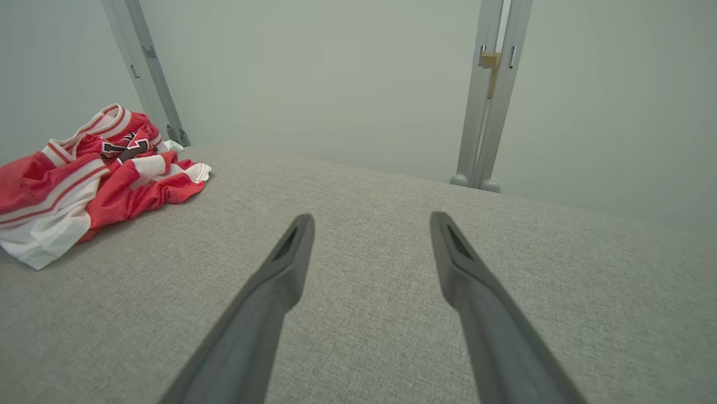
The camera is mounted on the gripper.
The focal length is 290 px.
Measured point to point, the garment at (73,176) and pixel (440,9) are 586 mm apart.
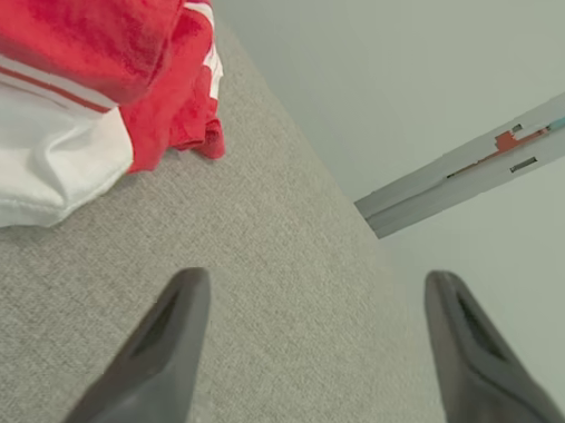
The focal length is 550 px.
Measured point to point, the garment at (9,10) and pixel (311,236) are 236 mm apart.
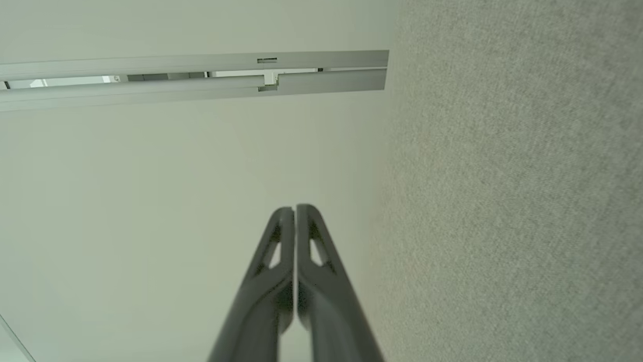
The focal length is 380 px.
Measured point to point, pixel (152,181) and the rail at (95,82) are 226 mm apart.
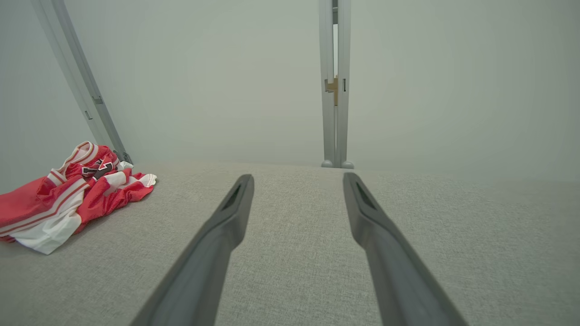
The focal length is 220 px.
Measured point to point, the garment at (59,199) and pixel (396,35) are 749 mm apart.
